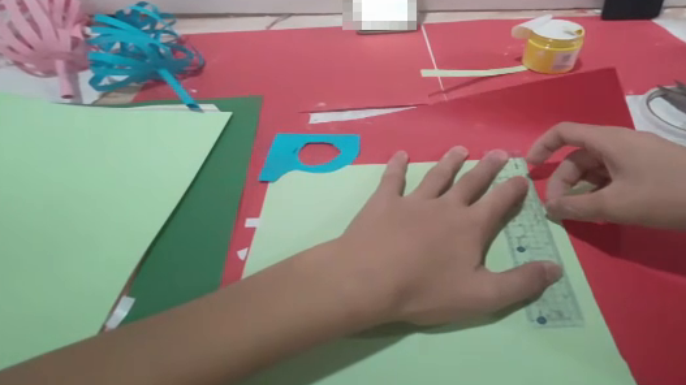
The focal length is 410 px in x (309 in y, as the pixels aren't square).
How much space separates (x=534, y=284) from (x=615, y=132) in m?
0.122

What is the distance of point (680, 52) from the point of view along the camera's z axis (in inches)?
14.34

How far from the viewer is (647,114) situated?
311mm

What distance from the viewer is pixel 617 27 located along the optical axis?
411 mm

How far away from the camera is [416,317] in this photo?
8.72 inches

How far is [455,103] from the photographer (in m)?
0.330

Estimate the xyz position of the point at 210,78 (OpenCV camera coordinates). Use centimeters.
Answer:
(-13.7, -15.8, 43.6)

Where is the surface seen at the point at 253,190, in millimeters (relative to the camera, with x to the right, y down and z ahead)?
(-62, -5, 324)

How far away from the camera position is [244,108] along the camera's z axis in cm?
38.6

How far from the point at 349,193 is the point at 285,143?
0.083 metres

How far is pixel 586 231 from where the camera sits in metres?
0.259

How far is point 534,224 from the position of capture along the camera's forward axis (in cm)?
27.0

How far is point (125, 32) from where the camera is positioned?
42.8cm

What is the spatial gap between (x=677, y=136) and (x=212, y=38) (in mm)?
516

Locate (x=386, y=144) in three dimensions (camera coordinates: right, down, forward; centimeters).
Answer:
(3.5, -5.2, 33.8)

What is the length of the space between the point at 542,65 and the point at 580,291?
273 mm
